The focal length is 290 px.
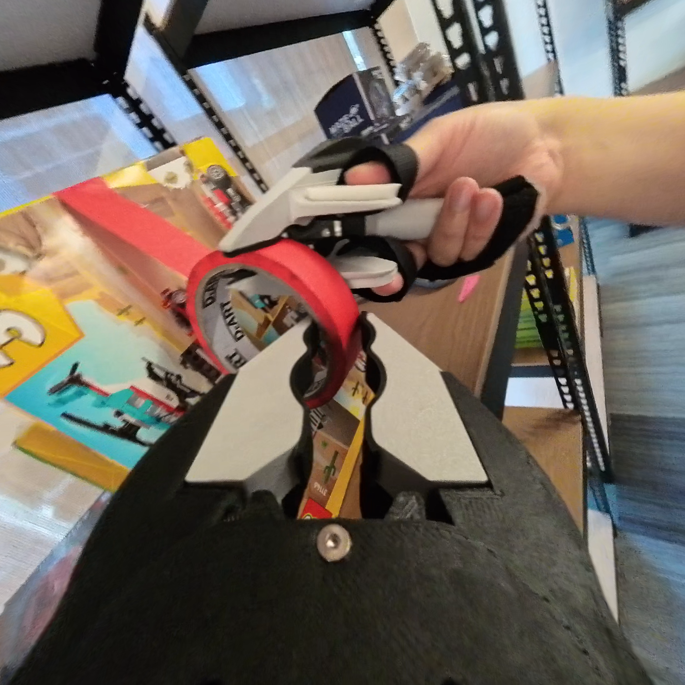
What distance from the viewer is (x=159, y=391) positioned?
0.503 feet

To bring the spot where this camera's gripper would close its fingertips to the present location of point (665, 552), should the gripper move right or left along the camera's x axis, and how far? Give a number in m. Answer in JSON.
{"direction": "right", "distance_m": 0.978}

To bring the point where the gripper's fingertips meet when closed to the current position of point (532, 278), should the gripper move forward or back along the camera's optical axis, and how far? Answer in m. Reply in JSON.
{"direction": "forward", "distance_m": 0.351}

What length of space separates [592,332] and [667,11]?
183.0cm

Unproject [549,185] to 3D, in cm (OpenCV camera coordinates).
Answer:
(11.5, -8.7, 16.0)

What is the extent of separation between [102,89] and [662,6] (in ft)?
9.032

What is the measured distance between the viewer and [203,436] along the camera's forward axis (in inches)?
2.91

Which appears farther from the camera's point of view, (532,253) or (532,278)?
(532,278)

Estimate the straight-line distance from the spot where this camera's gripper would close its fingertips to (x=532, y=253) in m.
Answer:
0.430

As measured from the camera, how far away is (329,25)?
1085 millimetres

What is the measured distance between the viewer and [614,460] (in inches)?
42.89

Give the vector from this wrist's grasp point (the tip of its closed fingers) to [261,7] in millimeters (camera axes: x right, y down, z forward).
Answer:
(-216, -881, 616)

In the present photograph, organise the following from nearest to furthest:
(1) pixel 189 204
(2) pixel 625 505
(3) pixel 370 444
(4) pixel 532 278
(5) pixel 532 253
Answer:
(3) pixel 370 444 → (1) pixel 189 204 → (5) pixel 532 253 → (4) pixel 532 278 → (2) pixel 625 505

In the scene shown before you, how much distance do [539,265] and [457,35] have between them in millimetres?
326

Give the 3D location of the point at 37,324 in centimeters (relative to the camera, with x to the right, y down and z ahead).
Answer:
(-13.2, -0.8, 12.4)

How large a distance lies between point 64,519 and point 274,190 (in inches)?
26.46

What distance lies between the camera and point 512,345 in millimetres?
317

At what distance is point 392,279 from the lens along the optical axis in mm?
142

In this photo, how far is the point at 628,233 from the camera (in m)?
1.876

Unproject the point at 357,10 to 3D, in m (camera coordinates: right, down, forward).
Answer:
(0.063, -1.424, 1.231)

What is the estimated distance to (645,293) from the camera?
1.508 metres

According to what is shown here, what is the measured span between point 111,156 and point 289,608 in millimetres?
817

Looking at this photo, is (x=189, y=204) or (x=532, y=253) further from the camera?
(x=532, y=253)

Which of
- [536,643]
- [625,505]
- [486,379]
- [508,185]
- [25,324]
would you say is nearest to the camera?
[536,643]

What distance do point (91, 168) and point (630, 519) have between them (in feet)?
5.784

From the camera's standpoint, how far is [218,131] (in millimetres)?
733

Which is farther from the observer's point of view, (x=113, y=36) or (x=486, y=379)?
(x=113, y=36)
